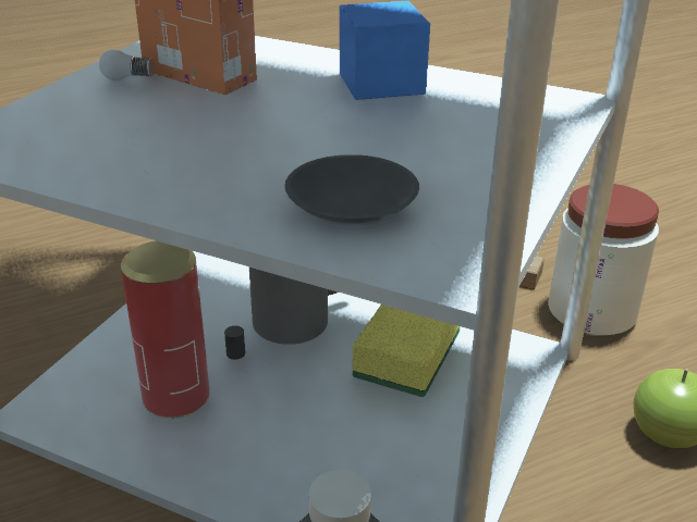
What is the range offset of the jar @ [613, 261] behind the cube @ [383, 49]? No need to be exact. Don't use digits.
thirteen centimetres
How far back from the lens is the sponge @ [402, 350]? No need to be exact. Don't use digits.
sixty-nine centimetres
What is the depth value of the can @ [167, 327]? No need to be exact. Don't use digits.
sixty-one centimetres
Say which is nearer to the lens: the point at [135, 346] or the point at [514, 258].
the point at [514, 258]
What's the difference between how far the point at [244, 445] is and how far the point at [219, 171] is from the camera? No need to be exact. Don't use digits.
twelve centimetres
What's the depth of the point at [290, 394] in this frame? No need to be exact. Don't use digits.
sixty-nine centimetres
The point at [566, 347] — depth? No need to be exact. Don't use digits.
seventy-four centimetres
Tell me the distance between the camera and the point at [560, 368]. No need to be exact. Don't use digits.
seventy-two centimetres
